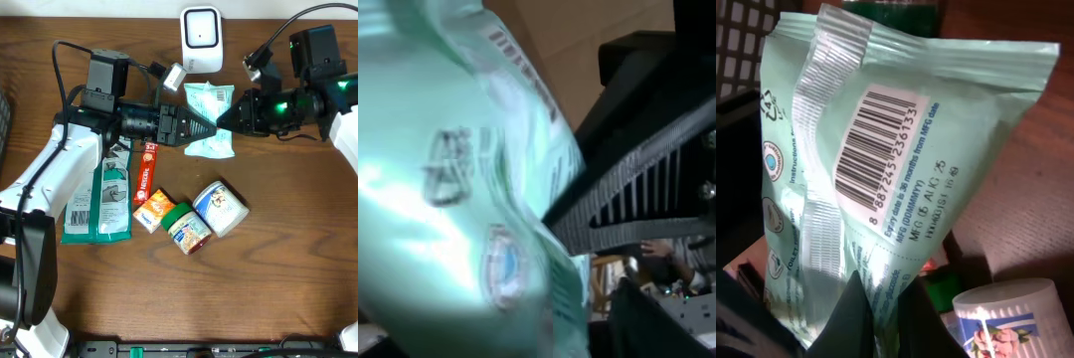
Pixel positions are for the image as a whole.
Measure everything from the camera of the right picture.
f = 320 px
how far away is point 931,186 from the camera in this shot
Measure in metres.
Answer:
0.067m
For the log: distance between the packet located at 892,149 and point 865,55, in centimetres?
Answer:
3.3cm
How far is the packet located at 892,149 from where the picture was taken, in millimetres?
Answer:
71mm
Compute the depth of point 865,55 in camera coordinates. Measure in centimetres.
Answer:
8.7cm
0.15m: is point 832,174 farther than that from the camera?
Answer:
nope
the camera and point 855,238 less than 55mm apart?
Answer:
nope
